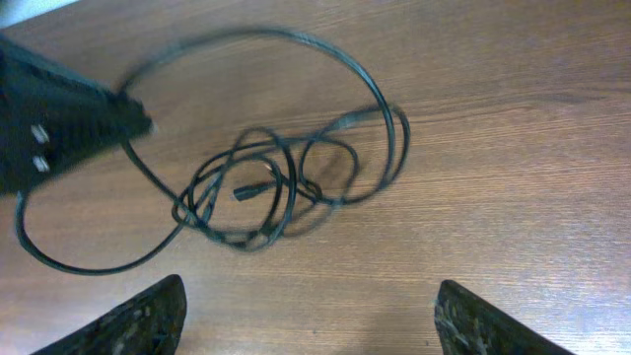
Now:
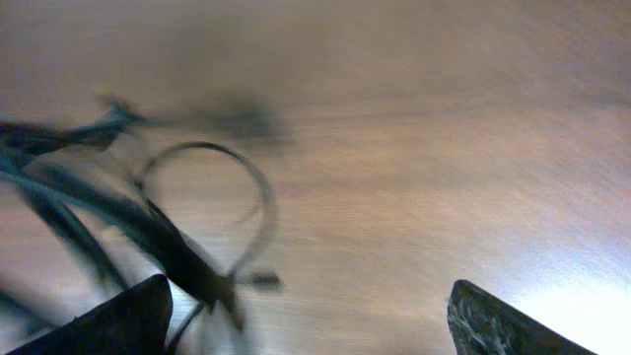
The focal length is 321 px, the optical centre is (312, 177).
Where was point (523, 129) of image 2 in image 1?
[500, 122]
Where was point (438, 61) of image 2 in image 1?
[430, 74]
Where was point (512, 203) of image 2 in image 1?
[495, 179]
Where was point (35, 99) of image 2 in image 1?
hidden
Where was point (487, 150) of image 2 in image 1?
[472, 139]
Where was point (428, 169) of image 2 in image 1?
[425, 155]
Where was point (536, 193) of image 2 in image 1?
[514, 171]
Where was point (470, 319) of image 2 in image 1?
on the gripper
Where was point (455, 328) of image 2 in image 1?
on the gripper
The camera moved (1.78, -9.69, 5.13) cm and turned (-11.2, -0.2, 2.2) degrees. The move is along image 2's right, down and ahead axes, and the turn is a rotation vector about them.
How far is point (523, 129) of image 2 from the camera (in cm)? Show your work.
In image 1: (500, 122)
Lens distortion: small
Corrected for the turn = (500, 122) rotated by (11.2, 0.2, -2.2) degrees = (509, 46)
Disparity in y = 46 - 129 = -83 px
Pixels from centre = 46 - 177 = -131 px
Depth = (focal length * move down - pixels from centre * move ahead) / disparity = (321 * (-9.69) - (-131) * 5.13) / (-83) = (-3110.49 - (-672.03)) / (-83) = -2438.46 / (-83) = 29.4 cm
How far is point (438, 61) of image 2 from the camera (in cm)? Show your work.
In image 1: (430, 74)
Lens distortion: small
Corrected for the turn = (430, 74) rotated by (11.2, 0.2, -2.2) degrees = (436, -6)
Disparity in y = -6 - 61 = -67 px
Pixels from centre = -6 - 177 = -183 px
Depth = (focal length * move down - pixels from centre * move ahead) / disparity = (321 * (-9.69) - (-183) * 5.13) / (-67) = (-3110.49 - (-938.79)) / (-67) = -2171.7 / (-67) = 32.4 cm
